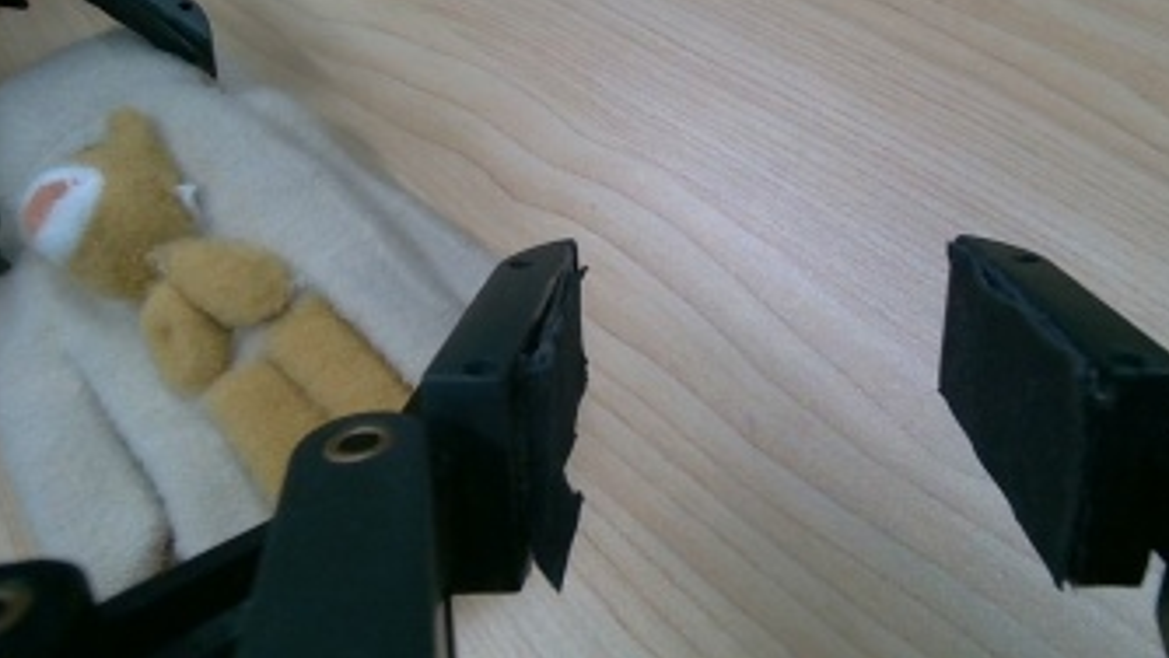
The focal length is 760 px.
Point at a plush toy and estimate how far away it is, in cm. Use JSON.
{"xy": [110, 215], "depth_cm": 16.6}
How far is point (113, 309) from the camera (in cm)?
17.6
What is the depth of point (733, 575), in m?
0.155
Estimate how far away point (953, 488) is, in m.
0.158
